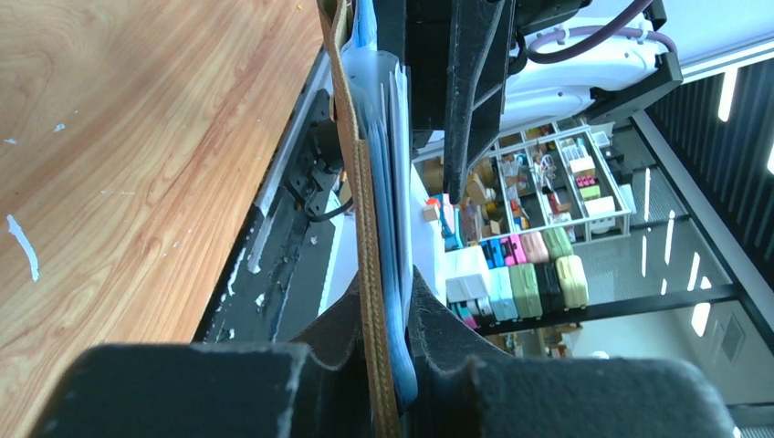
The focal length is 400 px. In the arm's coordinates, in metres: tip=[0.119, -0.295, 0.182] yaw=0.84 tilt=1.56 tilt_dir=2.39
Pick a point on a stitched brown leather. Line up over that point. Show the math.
Stitched brown leather: pixel (382, 414)
Where the gripper would land: (96, 341)
Gap right in the image ≈ -0.052 m (as if seen from straight overhead; perspective puts the point's pixel right of the landing spot)
Gap up in the image ≈ -0.063 m
Image right, in the arm's axes = (cos(yaw), sin(yaw)) = (cos(0.84), sin(0.84)) = (0.667, 0.745)
Image up, in the arm's axes = (-sin(yaw), cos(yaw)) = (-0.745, 0.667)
Move = gap right * image right + gap up * image up = -0.052 * (0.667, 0.745) + (-0.063) * (-0.745, 0.667) = (0.012, -0.081) m
New position = tip + move = (0.119, -0.295) + (0.012, -0.081) = (0.131, -0.376) m
Length of the move = sqrt(0.012^2 + (-0.081)^2) = 0.082 m
Lined up before the move (within 0.02 m)? 0.082 >= 0.02, so no
